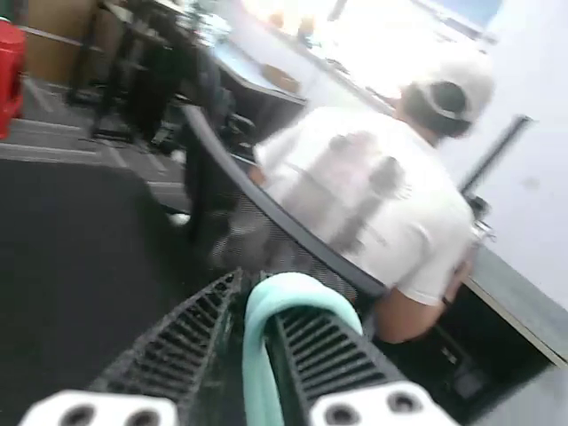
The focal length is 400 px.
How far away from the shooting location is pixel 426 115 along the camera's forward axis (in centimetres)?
79.5

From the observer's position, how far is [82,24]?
2176 mm

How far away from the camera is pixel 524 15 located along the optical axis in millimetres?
1757

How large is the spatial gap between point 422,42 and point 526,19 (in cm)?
45.9

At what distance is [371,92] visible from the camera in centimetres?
223.6

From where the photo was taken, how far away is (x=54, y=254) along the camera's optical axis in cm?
53.4

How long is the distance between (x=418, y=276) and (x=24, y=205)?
0.641m

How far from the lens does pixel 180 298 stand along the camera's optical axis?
586mm

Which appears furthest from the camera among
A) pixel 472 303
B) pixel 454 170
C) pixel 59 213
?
pixel 454 170

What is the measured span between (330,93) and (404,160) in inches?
69.33

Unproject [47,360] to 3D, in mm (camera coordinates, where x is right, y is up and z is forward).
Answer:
(-241, -159, 421)

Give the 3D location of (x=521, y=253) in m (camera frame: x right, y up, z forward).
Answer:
(1.078, -0.198, 1.793)

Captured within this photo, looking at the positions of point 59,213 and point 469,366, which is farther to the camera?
point 469,366

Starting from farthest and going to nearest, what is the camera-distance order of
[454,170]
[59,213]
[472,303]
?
[454,170], [472,303], [59,213]

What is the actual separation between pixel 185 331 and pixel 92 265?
50.9cm

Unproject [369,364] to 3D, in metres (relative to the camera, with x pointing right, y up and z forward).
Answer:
(0.020, -0.034, 0.089)

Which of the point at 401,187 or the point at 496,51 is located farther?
the point at 496,51

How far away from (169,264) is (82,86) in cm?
208.8

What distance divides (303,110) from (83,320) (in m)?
2.161

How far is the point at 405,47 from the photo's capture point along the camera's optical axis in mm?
2104

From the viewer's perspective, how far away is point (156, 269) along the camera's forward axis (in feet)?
1.996

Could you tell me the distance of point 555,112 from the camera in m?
1.708

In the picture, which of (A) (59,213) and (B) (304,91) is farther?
(B) (304,91)
